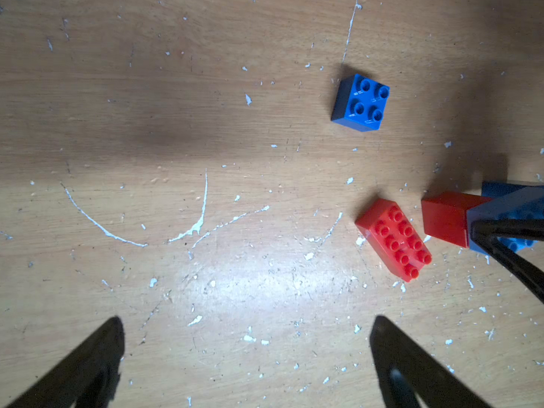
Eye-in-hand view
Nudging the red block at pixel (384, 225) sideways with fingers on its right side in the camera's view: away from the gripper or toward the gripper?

Toward the gripper.

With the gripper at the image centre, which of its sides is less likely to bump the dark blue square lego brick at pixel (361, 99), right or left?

Left.

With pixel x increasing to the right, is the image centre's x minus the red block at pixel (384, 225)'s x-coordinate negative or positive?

Negative.

